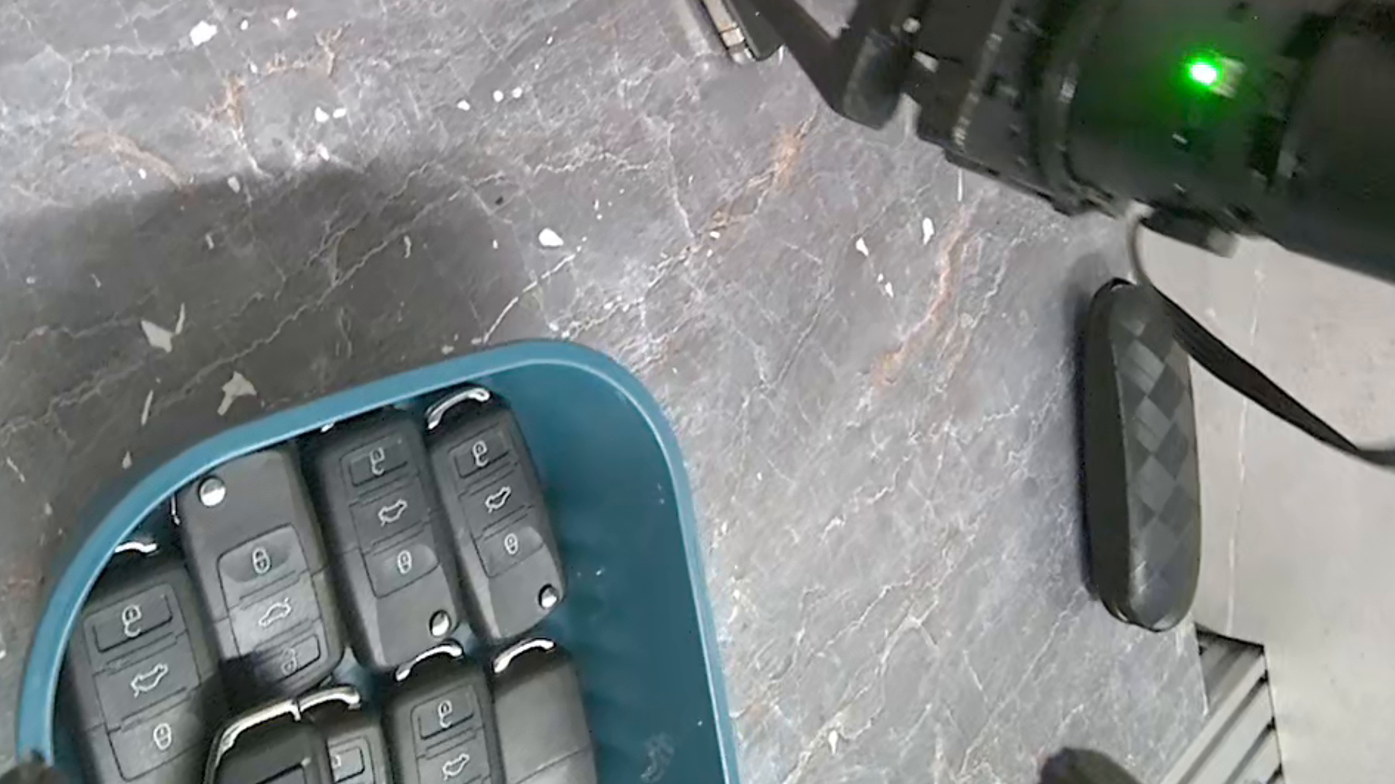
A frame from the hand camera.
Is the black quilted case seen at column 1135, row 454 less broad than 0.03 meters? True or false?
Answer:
False.
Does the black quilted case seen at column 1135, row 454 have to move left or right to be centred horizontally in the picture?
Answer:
Left.
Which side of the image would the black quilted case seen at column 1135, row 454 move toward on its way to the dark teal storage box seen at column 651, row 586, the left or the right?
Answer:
Left.
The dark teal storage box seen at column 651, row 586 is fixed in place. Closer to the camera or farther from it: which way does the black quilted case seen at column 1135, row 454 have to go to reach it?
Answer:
Closer.
